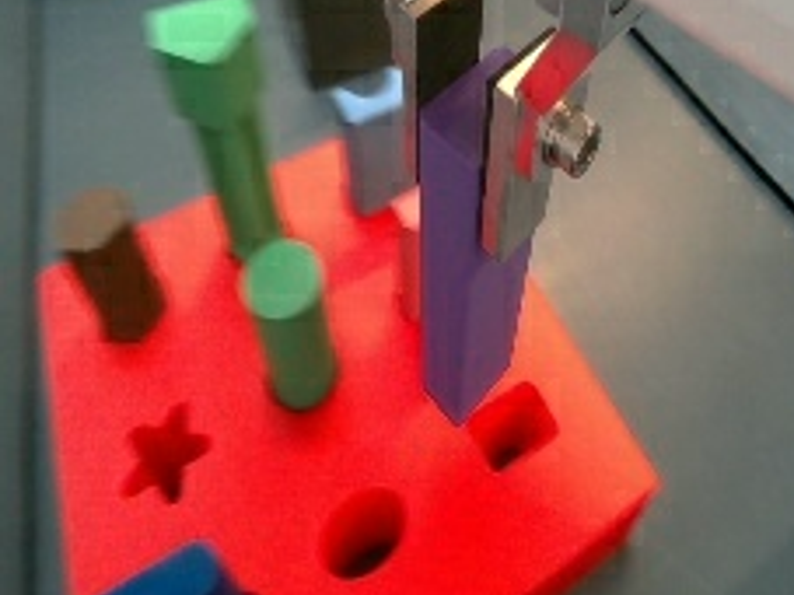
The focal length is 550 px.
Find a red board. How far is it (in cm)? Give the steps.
Pixel: (487, 523)
Edge pixels: (60, 472), (613, 413)
Size in the image = sqrt((613 - 60)^2 + (472 - 413)^2) = 556 px
Physical size: about 24.8 cm
Depth = focal length * physical size / size in the image = 550 * 24.8 / 556 = 24.5 cm
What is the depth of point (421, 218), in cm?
16.0
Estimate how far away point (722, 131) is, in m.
0.433
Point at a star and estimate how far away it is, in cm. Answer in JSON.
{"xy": [162, 449], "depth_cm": 25.0}
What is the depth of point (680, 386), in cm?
32.1
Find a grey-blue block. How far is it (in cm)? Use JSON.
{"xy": [369, 110], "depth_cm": 27.9}
